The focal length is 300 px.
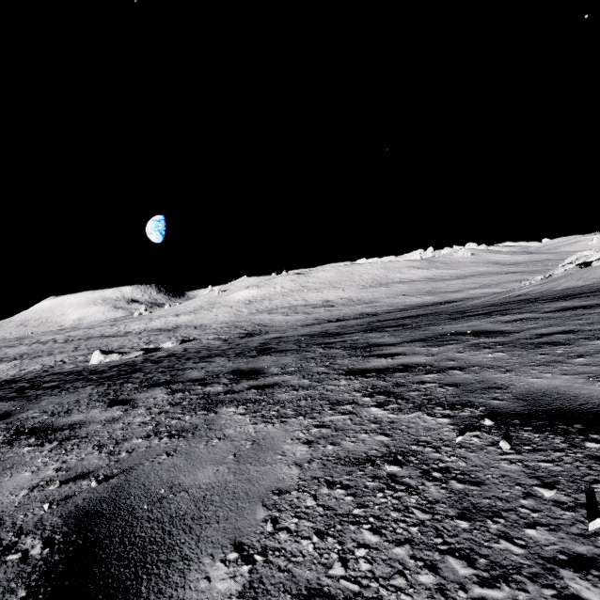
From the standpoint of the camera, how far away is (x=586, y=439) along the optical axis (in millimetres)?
1512

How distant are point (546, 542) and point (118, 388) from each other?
22.3 feet

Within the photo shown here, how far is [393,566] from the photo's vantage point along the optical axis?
0.98 metres

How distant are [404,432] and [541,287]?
1383 cm

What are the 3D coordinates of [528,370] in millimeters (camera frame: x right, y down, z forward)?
(2111, 651, 2775)

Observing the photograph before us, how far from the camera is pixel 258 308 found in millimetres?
60744

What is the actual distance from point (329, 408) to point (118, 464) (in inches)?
65.7

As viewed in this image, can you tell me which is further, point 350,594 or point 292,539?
point 292,539

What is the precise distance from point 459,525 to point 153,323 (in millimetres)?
73828

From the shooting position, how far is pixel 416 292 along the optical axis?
48133 millimetres

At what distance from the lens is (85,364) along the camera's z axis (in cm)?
2673

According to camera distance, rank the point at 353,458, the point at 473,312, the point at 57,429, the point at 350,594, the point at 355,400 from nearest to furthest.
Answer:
the point at 350,594 → the point at 353,458 → the point at 355,400 → the point at 57,429 → the point at 473,312

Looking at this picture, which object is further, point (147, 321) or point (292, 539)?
point (147, 321)

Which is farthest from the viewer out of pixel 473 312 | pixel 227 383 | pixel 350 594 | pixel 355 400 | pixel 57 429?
pixel 473 312

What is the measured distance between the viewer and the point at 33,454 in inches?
109

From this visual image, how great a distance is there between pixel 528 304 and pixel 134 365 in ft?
46.6

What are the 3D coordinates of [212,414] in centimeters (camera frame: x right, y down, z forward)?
(-91, 118, 310)

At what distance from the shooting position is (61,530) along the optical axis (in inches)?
58.9

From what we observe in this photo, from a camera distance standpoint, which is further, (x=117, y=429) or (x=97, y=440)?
(x=117, y=429)

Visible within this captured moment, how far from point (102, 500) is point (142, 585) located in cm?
87

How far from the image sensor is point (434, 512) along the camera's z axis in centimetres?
119

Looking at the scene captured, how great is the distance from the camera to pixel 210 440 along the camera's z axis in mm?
2371

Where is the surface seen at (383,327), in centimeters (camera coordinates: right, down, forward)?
(271, 92, 980)
